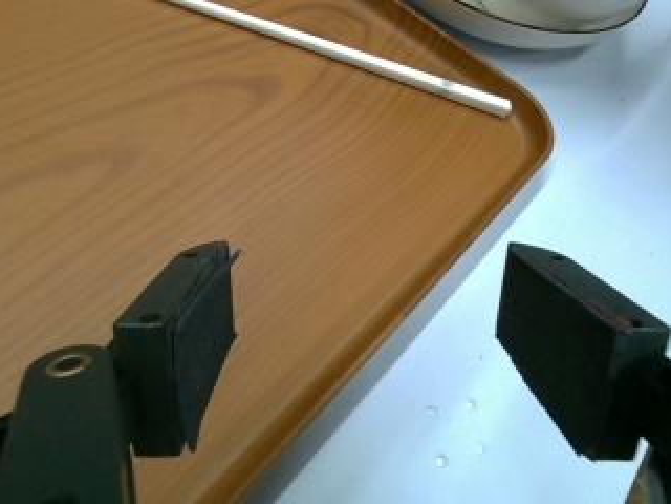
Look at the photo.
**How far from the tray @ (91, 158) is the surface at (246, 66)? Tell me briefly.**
~8.5 cm

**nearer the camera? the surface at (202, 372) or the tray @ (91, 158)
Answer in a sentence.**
It's the surface at (202, 372).

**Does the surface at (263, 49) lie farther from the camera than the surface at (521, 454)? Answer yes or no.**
Yes.

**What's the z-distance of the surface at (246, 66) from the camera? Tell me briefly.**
Maybe 21.7 cm.

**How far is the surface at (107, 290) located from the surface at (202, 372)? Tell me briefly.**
Straight line: 8.8 cm.

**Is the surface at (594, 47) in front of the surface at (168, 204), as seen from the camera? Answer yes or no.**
No.

